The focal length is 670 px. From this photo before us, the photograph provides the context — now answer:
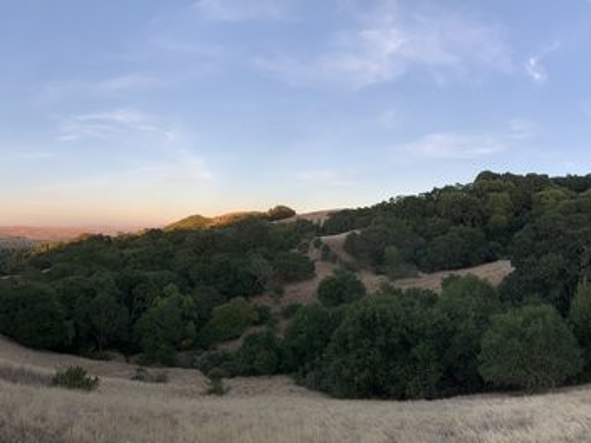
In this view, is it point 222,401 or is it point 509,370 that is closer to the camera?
point 222,401

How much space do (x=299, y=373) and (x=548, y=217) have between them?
22.8 meters

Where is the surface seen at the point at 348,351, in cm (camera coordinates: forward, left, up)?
(3621, -282, -704)

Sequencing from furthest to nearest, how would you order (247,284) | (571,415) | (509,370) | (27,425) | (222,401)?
(247,284)
(509,370)
(222,401)
(571,415)
(27,425)

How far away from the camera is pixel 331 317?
4445cm

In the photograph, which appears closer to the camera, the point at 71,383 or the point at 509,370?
the point at 71,383

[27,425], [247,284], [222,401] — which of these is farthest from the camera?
[247,284]

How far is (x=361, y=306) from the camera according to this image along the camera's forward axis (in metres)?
36.9

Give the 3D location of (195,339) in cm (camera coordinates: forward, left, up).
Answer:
(5741, 870, -1026)

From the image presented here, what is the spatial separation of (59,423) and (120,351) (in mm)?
46507

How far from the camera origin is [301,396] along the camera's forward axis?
33.6 metres

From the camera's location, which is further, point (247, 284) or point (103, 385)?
point (247, 284)

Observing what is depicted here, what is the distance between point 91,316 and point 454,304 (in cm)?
3043

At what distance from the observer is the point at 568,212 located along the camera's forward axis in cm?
5591

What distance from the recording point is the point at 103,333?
183 ft

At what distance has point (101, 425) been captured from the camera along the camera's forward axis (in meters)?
13.1

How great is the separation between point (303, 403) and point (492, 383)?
1307cm

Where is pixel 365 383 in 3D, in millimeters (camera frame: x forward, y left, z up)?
(34581, -3560, -8366)

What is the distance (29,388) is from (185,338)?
38.1 meters

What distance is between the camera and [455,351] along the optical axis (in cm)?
3585

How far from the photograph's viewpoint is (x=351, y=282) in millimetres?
62641

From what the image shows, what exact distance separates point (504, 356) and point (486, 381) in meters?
3.56

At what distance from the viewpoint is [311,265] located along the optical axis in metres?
76.6
